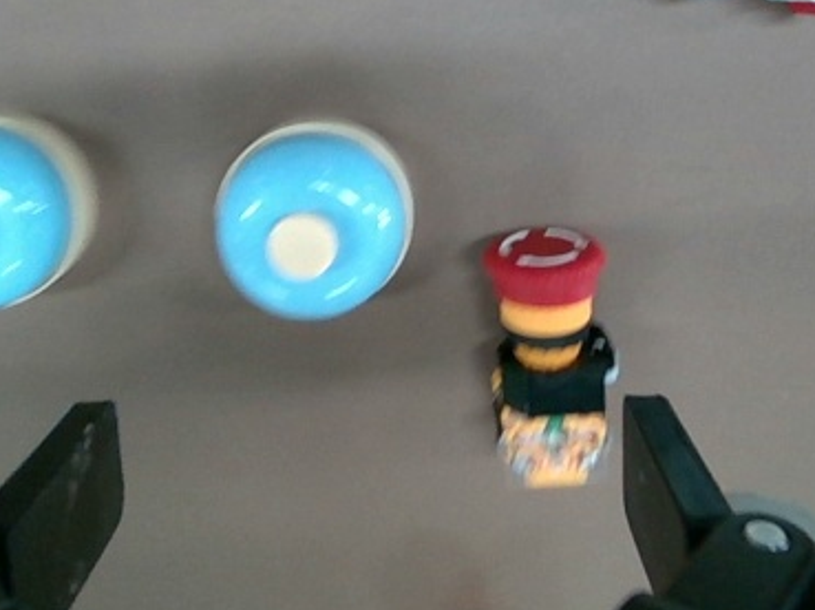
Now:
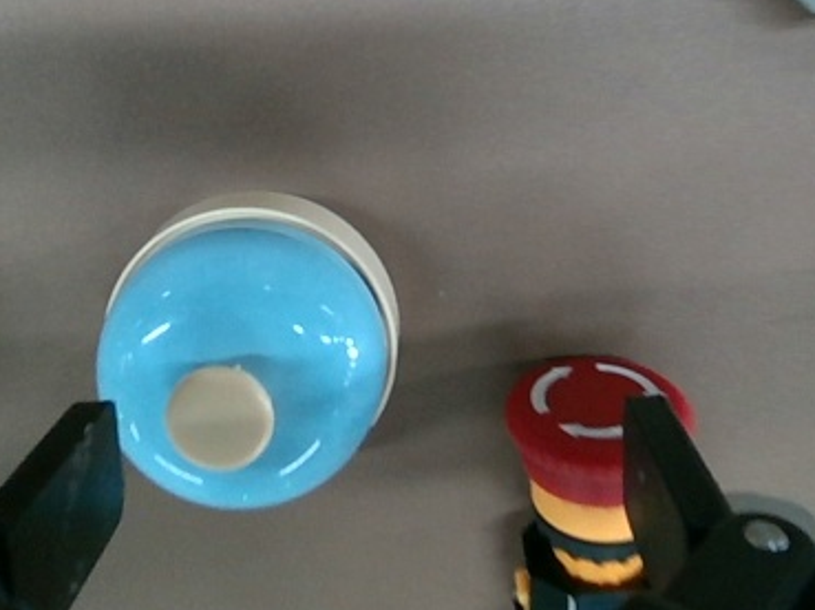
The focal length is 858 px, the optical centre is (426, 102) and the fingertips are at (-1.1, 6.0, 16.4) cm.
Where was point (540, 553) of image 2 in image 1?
[507, 353]
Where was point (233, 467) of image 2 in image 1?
[309, 277]
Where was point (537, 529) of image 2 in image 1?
[507, 343]
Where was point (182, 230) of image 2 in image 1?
[274, 137]
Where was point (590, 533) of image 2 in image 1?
[539, 329]
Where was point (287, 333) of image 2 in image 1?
[342, 200]
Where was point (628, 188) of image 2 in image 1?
[565, 112]
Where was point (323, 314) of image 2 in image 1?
[366, 189]
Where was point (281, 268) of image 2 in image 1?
[339, 160]
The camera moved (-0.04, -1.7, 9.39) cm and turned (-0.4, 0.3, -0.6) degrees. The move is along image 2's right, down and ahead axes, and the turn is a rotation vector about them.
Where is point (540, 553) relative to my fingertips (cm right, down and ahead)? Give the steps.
Same point in image 1: (507, 353)
Lens distortion: small
Without the rotation = (507, 353) rotated by (0.4, -0.3, 0.6) degrees = (500, 347)
Parallax in y = 347 - 553 = -206 px
Pixels from centre = 347 - 102 = 245 px
Depth = (focal length * move down - pixels from centre * move ahead) / parallax = (858 * (-1.7) - 245 * 9.39) / (-206) = (-1458.6 - 2300.55) / (-206) = -3759.15 / (-206) = 18.2 cm
Right of the camera = (x - centre x) * depth / focal length = (540 - 426) * 18.2 / 858 = 2.4 cm
Down from the camera = (y - centre y) * depth / focal length = (553 - 102) * 18.2 / 858 = 9.6 cm
From the fingertips = (right, down, depth) - fingertips = (2.4, 9.6, 18.2) - (-1.1, 6.0, 16.4) = (3.5, 3.6, 1.8) cm
Between the fingers? no
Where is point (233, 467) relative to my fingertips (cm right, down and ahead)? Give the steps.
Same point in image 1: (309, 277)
Lens distortion: small
Without the rotation = (309, 277) rotated by (0.4, -0.3, 0.6) degrees = (303, 270)
Parallax in y = 270 - 467 = -197 px
Pixels from centre = 270 - 102 = 168 px
Depth = (focal length * move down - pixels from centre * move ahead) / parallax = (858 * (-1.7) - 168 * 9.39) / (-197) = (-1458.6 - 1577.52) / (-197) = -3036.12 / (-197) = 15.4 cm
Right of the camera = (x - centre x) * depth / focal length = (233 - 426) * 15.4 / 858 = -3.5 cm
Down from the camera = (y - centre y) * depth / focal length = (467 - 102) * 15.4 / 858 = 6.6 cm
From the fingertips = (right, down, depth) - fingertips = (-3.5, 6.6, 15.4) - (-1.1, 6.0, 16.4) = (-2.4, 0.6, -1.0) cm
Between the fingers? maybe
